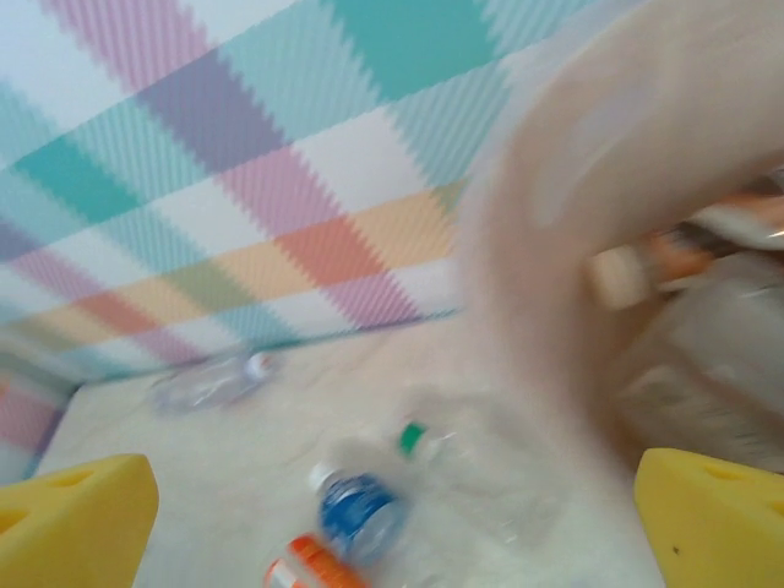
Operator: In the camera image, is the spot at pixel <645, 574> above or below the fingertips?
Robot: Below.
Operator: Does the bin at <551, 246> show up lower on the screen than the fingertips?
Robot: No.
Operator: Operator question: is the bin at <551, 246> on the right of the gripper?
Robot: yes
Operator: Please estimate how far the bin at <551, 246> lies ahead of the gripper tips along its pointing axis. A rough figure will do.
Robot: 0.15m forward.
